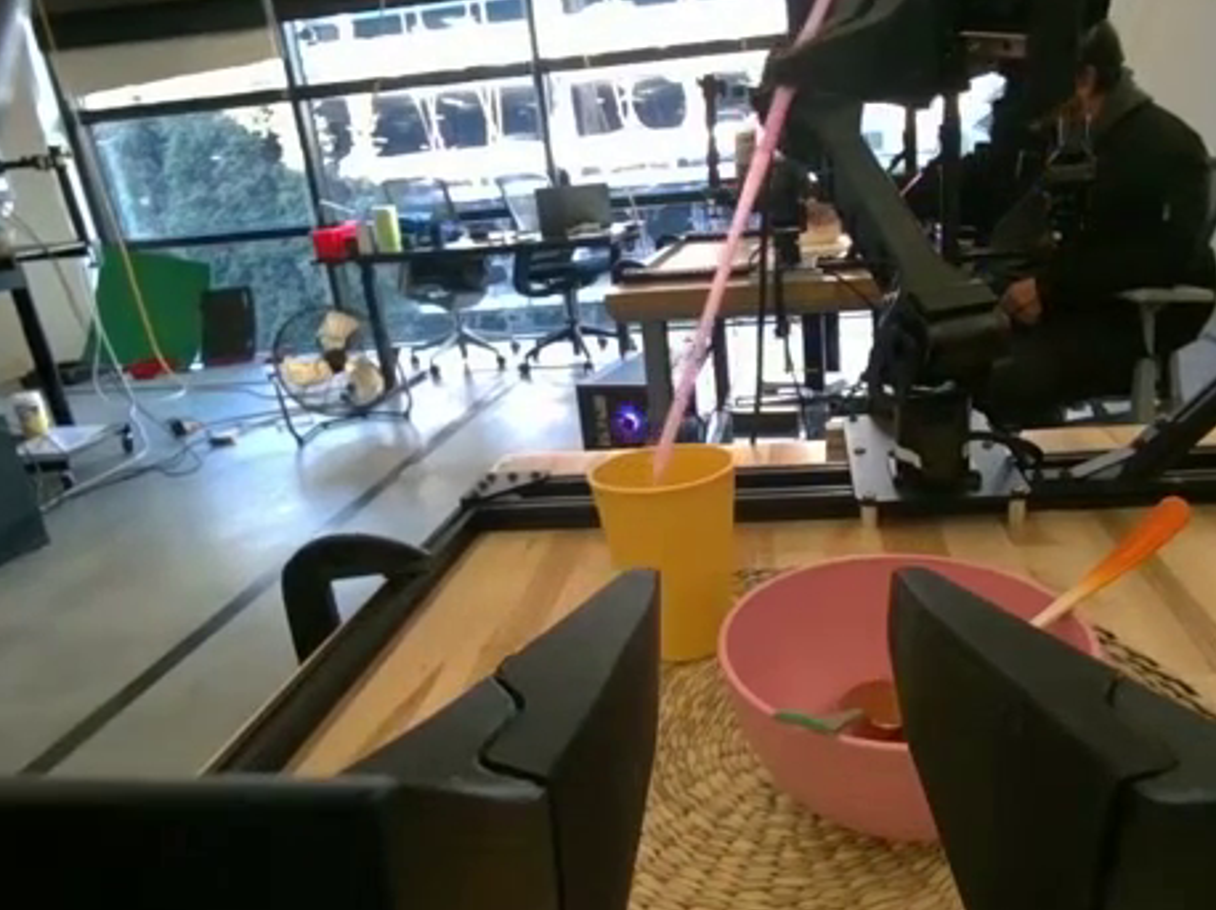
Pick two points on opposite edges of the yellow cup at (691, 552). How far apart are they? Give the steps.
True size ~ 6.7 cm
Opposite edges: (611, 555), (736, 551)
Size in the image = sqrt((736 - 611)**2 + (555 - 551)**2) = 125 px
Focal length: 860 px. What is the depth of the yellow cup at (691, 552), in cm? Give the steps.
Distance from the camera = focal length * true size / size in the image = 860 * 6.7 / 125 = 46.1 cm
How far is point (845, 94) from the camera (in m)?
0.432
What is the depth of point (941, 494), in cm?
65.1
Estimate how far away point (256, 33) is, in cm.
447.8
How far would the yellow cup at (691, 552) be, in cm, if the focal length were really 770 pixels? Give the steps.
Distance from the camera = focal length * true size / size in the image = 770 * 6.7 / 125 = 41.3 cm
